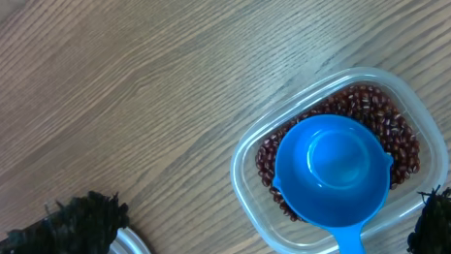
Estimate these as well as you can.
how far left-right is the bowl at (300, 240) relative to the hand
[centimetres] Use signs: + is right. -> +2.4
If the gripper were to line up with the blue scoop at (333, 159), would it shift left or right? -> right
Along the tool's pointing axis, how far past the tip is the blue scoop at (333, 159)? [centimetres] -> 15.3
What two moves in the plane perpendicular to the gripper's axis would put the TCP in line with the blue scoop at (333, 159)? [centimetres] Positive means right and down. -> +5.3, +9.2
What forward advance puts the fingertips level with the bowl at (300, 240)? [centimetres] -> 11.4
